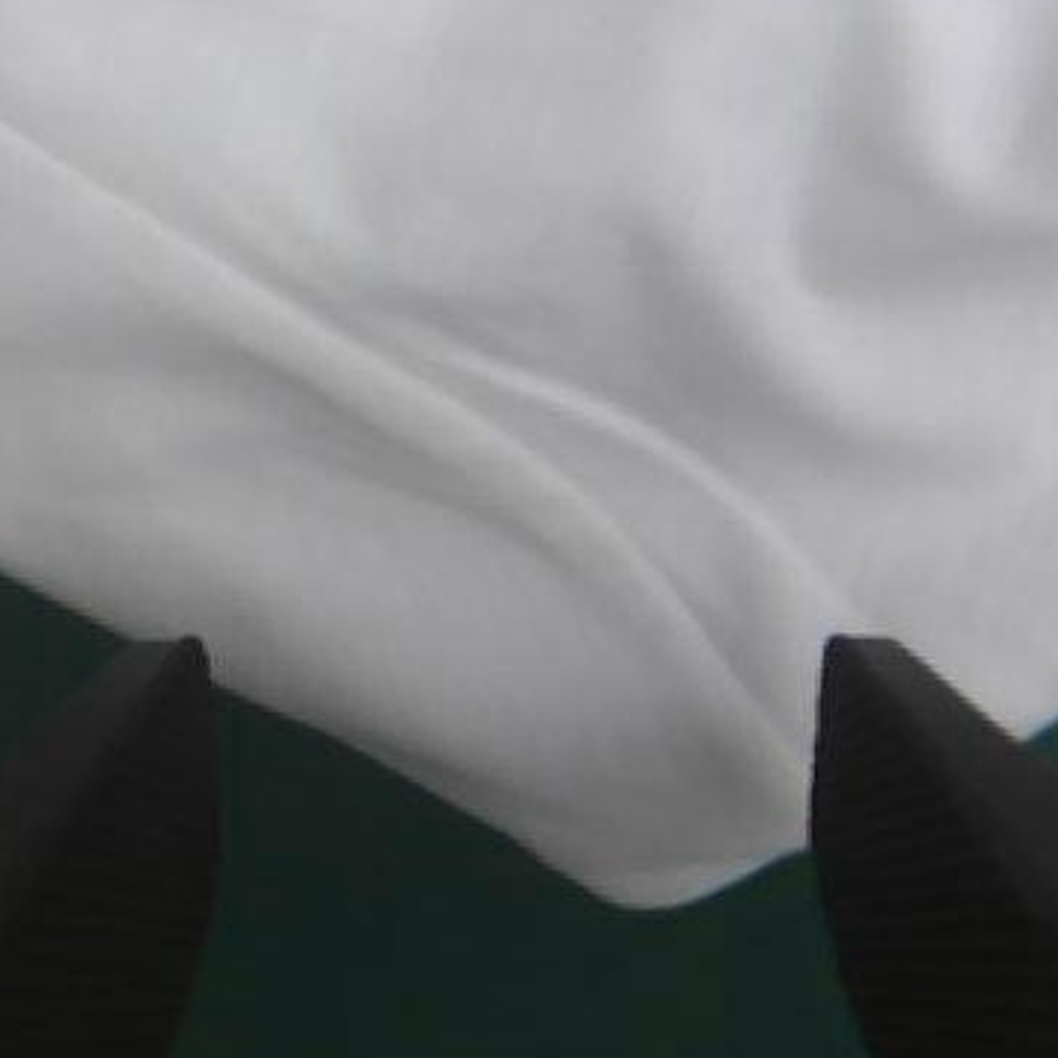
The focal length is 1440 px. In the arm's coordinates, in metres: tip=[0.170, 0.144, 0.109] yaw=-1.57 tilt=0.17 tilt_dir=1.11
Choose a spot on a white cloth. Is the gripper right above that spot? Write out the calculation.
White cloth: pixel (520, 227)
Where the gripper would land: (541, 596)
Error right in the image ≈ -0.004 m
Error up in the image ≈ 0.039 m
Image right, in the arm's axes = (cos(yaw), sin(yaw)) = (cos(-1.57), sin(-1.57)) = (0.001, -1.000)
Image up, in the arm's axes = (-sin(yaw), cos(yaw)) = (1.000, 0.001)
Move = error right × image right + error up × image up = -0.004 × (0.001, -1.000) + 0.039 × (1.000, 0.001) = (0.039, 0.004) m
Target = tip + move = (0.170, 0.144) + (0.039, 0.004) = (0.209, 0.148) m
Length of the move = √(0.039² + 0.004²) = 0.039 m
Lined up (within 0.02 m)? 0.039 ≥ 0.02, so no
